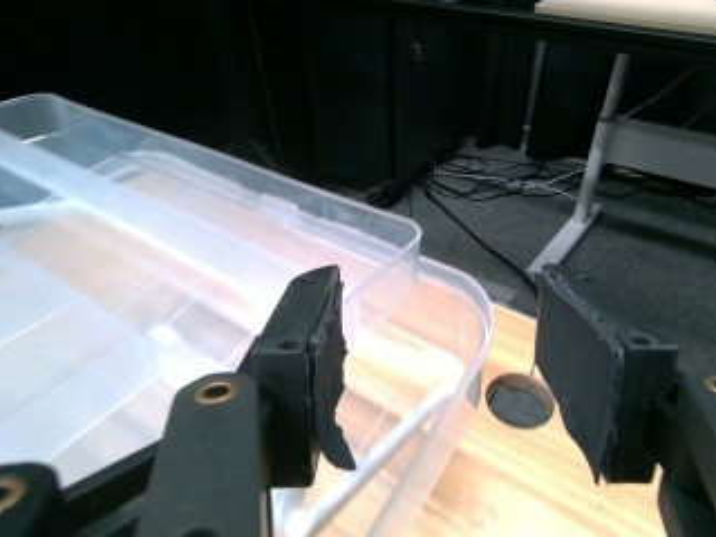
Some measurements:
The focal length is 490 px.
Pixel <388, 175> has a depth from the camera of 1682mm.
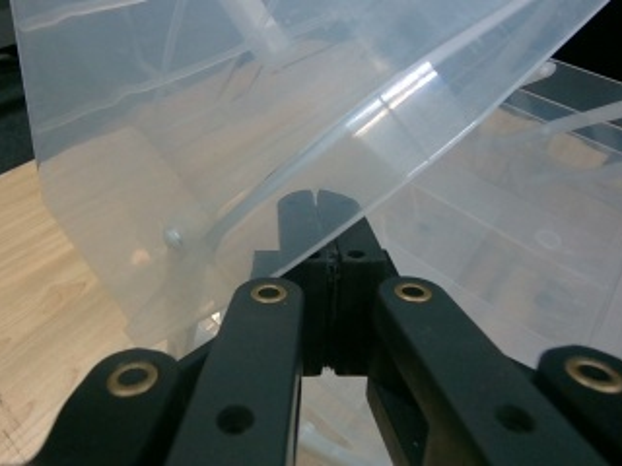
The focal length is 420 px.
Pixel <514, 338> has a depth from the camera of 350mm.
